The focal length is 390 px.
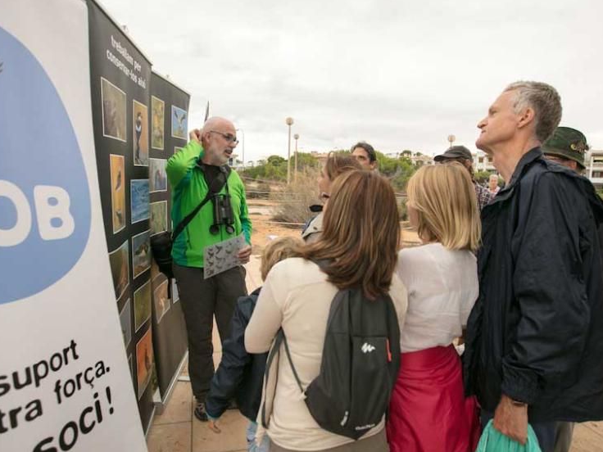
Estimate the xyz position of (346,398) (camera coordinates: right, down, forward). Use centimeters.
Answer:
(14, 52, 117)

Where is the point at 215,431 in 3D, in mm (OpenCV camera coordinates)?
(-580, 1395, 2657)

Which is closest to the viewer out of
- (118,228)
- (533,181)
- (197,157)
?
(533,181)

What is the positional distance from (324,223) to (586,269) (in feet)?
3.19

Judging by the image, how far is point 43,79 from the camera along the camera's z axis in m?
1.22

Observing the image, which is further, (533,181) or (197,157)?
(197,157)

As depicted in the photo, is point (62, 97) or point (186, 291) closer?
point (62, 97)

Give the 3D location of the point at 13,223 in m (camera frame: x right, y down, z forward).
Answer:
(-0.79, -0.01, 1.09)

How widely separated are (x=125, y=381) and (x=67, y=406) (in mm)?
308

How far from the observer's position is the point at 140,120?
2.41m

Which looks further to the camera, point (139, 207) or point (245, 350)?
point (139, 207)

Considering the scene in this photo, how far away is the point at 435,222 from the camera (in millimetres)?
1595

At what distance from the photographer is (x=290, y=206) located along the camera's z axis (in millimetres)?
15041

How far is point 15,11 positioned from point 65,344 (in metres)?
1.00

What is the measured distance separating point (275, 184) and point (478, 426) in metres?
21.7

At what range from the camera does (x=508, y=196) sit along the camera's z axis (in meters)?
1.49

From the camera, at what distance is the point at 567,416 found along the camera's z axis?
4.75 ft

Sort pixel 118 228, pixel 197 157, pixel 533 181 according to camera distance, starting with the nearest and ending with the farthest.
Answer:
pixel 533 181 < pixel 118 228 < pixel 197 157

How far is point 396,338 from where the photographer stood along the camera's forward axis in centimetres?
130

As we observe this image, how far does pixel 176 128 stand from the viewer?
3294 millimetres

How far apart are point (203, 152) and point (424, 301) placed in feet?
5.90

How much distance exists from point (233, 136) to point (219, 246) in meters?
0.74

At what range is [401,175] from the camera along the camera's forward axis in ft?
83.5
